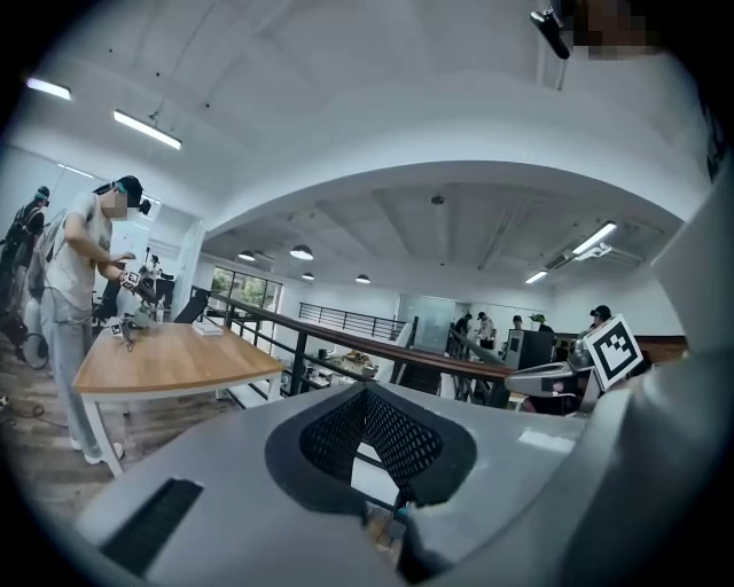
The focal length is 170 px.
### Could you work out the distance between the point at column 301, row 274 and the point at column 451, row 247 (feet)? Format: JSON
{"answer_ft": 20.2}

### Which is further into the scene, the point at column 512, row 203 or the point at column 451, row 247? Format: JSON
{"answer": "point at column 451, row 247"}

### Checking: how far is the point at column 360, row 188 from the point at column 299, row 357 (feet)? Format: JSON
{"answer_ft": 4.7}

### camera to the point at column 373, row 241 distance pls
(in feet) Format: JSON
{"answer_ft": 18.2}

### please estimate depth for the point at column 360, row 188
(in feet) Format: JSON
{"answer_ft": 4.3}

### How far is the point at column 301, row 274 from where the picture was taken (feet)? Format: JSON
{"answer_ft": 24.8}

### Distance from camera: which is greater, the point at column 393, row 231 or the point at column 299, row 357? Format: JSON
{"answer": "point at column 393, row 231"}

